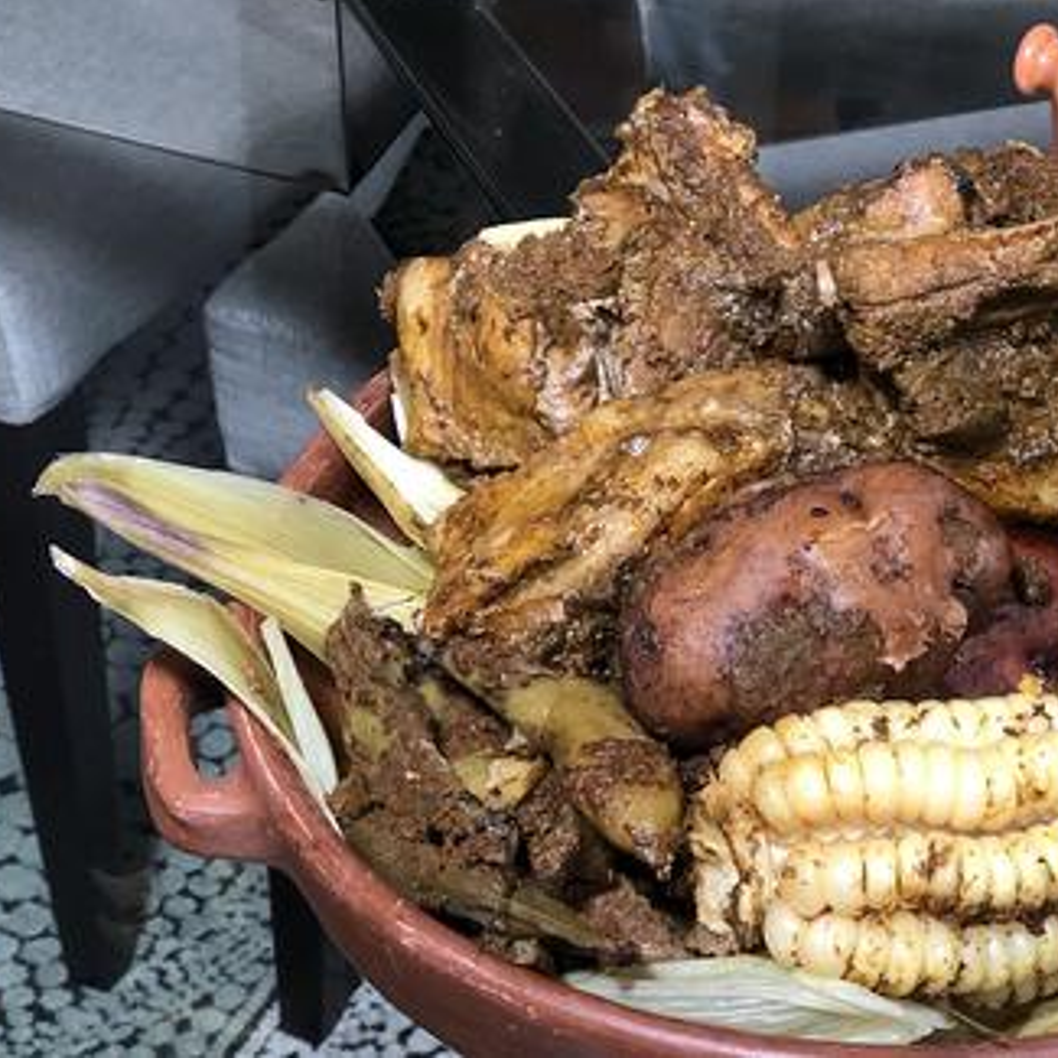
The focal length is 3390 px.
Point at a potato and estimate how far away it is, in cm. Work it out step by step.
Pixel: (808, 600)
Endpoints: (623, 675), (1001, 525)
Size in the image = √((1001 − 623)² + (675 − 525)²) = 407 px
True size ≈ 9.0 cm
Distance = focal length × true size / size in the image = 3390 × 9.0 / 407 = 75.0 cm
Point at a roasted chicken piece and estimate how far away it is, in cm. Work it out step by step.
Pixel: (623, 509)
Endpoints: (428, 636), (857, 385)
Size in the image = √((857 − 428)² + (636 − 385)²) = 497 px
True size ≈ 11.5 cm
Distance = focal length × true size / size in the image = 3390 × 11.5 / 497 = 78.4 cm
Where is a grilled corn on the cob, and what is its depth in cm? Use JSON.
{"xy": [1043, 835], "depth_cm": 72.6}
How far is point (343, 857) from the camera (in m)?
0.73
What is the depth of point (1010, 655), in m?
0.79
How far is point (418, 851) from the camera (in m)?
0.73
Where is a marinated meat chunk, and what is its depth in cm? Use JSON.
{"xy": [1007, 275], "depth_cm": 78.9}
